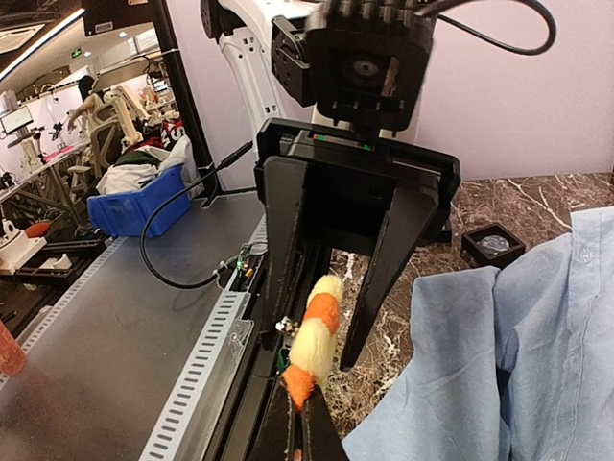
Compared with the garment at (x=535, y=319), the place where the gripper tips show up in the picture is lower.
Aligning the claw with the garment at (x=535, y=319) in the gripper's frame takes 0.179 m to the right and 0.058 m down.
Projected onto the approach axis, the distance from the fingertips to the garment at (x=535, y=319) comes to 0.089 m.
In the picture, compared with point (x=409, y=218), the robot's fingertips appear lower.
